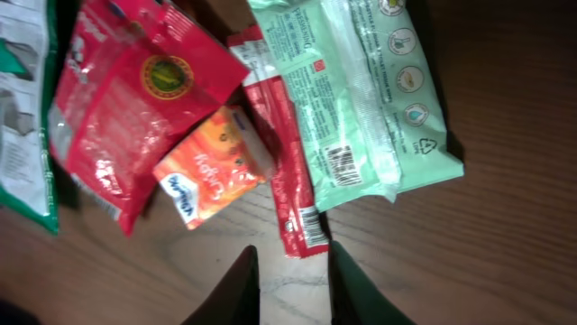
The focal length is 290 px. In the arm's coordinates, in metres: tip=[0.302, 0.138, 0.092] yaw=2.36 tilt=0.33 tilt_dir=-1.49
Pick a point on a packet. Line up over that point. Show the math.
Packet: pixel (217, 165)
Going straight down, the gripper lands at: (322, 188)
Error right in the image ≈ -0.060 m
Error up in the image ≈ 0.015 m
Image right, in the arm's axes = (cos(yaw), sin(yaw)) = (cos(2.36), sin(2.36)) = (-0.710, 0.704)
Image up, in the arm's axes = (-sin(yaw), cos(yaw)) = (-0.704, -0.710)
Move = error right × image right + error up × image up = -0.060 × (-0.710, 0.704) + 0.015 × (-0.704, -0.710) = (0.032, -0.053) m
Target = tip + move = (0.302, 0.138) + (0.032, -0.053) = (0.334, 0.085) m
Length of the move = √(0.032² + (-0.053)²) = 0.062 m
Lined up already (within 0.02 m)? 0.062 ≥ 0.02, so no
